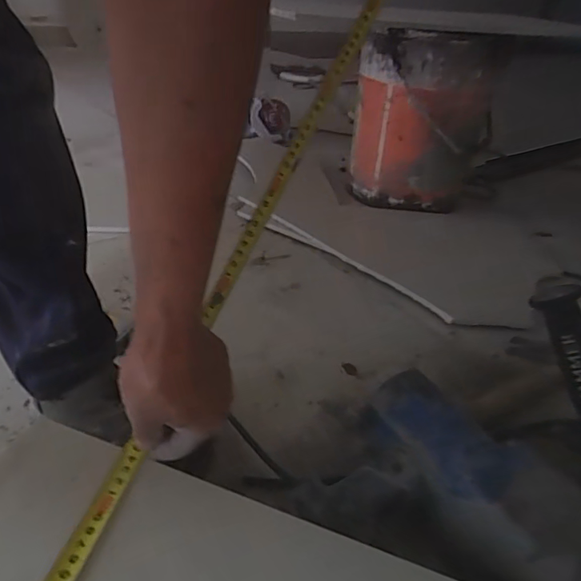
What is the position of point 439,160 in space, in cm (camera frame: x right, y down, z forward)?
(27.4, -23.9, 92.0)

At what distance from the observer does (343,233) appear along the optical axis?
1466mm

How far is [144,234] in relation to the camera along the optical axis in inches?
12.15

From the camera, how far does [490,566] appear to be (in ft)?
1.18

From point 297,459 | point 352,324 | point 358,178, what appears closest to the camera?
point 297,459

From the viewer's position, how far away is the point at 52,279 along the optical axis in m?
0.45

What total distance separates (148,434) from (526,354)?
21.08 inches

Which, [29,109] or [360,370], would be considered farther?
[360,370]

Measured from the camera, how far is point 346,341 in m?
0.70

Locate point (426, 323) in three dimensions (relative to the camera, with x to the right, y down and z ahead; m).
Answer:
(0.196, 0.048, 0.720)

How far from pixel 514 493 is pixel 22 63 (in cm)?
52.2

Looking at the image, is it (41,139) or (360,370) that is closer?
(41,139)

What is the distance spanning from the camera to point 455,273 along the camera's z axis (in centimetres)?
104.3

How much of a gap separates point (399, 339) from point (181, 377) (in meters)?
0.41

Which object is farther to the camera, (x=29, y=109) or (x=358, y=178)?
(x=358, y=178)

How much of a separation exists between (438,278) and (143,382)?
89.5 cm

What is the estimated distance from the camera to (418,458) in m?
0.43

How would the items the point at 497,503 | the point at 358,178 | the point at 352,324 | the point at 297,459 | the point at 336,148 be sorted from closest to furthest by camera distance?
the point at 497,503, the point at 297,459, the point at 352,324, the point at 358,178, the point at 336,148

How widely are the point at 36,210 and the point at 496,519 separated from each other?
0.45 meters

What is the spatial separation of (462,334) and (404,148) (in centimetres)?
39.3

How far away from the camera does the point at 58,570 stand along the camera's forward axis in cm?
32.7

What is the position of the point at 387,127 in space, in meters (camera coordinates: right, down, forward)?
(0.180, -0.301, 0.927)

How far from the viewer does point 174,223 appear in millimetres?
300
